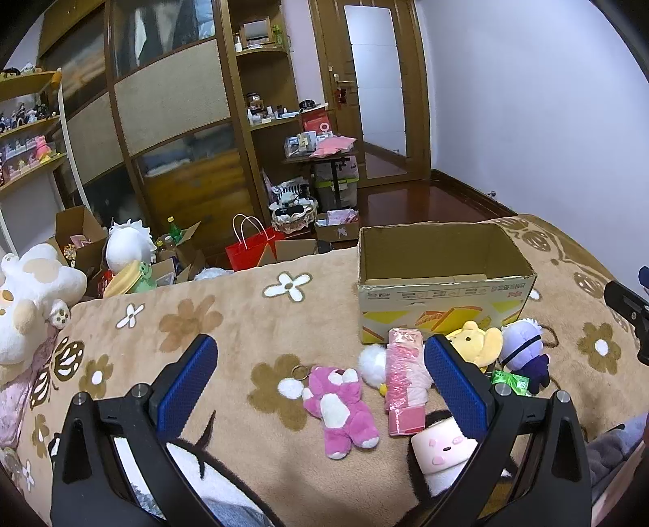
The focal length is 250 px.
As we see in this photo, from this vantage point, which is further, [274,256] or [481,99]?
[481,99]

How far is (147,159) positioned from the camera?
1108 millimetres

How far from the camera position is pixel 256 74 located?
112.2cm

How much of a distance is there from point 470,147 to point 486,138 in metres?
0.206

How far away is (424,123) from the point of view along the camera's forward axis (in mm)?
1792

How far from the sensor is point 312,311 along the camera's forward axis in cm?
41.3

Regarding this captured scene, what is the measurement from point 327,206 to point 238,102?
863mm

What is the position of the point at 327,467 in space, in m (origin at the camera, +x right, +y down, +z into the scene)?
(0.007, 0.223, 0.209)

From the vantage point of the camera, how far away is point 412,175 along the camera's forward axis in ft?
6.808

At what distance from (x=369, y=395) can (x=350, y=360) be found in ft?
0.201

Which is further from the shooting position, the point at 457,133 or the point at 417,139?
the point at 417,139

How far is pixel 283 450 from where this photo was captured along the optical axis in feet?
0.754

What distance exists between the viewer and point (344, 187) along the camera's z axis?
1589mm

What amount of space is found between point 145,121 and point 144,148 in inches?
5.97

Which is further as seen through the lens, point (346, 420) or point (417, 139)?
point (417, 139)

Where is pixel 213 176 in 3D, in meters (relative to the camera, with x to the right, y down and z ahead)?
(-0.613, -0.506, 1.280)

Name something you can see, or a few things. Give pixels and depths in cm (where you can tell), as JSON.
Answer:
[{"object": "large white plush", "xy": [29, 296]}, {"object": "tan flowered blanket", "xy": [227, 324], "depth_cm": 40.6}, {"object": "white fluffy ball", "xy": [371, 365], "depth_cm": 28.1}, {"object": "pink wrapped packet", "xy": [404, 385], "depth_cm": 24.9}, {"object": "pink bear", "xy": [339, 405], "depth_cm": 23.7}, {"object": "open cardboard box", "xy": [442, 284]}]

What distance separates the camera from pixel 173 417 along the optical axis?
61 millimetres
